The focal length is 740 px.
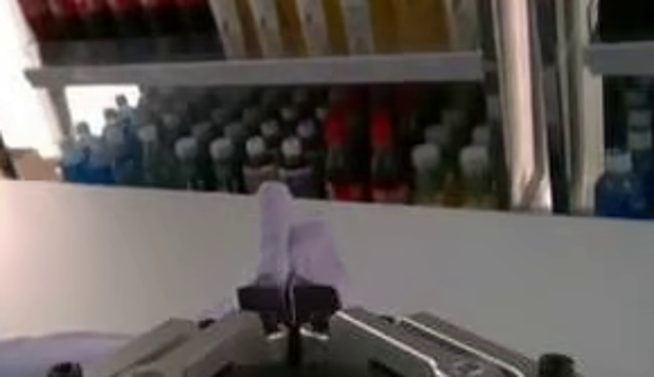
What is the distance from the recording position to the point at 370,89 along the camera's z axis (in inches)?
46.88

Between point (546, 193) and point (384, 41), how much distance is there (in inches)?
11.86

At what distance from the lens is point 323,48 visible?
1047 millimetres

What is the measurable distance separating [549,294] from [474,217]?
0.282 feet

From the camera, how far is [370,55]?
1015 mm

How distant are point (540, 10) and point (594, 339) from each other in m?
0.55

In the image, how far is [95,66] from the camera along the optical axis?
1233mm

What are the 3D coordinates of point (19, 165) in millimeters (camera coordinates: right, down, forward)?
(-999, -74, 2319)

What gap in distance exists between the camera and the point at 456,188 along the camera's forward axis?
106.1 cm

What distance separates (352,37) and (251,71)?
170 millimetres

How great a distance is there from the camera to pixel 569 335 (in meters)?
0.37

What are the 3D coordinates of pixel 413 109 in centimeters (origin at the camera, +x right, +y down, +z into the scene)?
(13.0, -12.3, 113.8)

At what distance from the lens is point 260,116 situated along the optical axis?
1.31 meters

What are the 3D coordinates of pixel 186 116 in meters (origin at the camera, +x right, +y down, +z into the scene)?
(-0.262, -0.134, 1.343)

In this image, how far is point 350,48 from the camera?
1.03 m

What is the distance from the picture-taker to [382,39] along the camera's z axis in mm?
1010

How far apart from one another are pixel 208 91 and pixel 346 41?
456 mm

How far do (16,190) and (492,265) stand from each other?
428 mm
